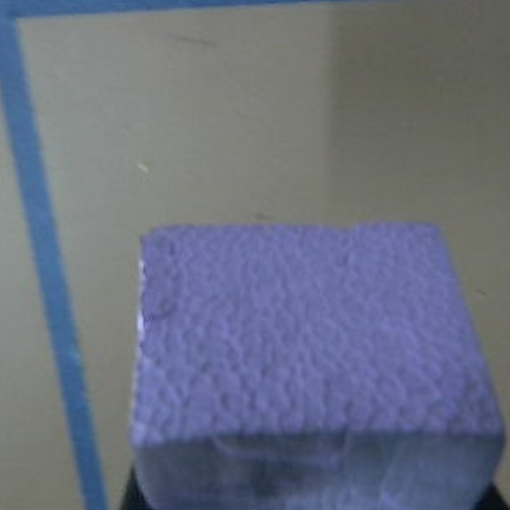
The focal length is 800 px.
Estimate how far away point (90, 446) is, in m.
0.310
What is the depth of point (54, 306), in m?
0.282
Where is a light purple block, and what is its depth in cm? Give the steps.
Location: (315, 433)
Opposite edges: (133, 409), (498, 409)
Span in pixels = 498 − 133 = 365 px
Real span ≈ 5.2 cm
Distance = focal length × real span / span in pixels = 800 × 5.2 / 365 = 11.4 cm
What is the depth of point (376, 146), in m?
0.251
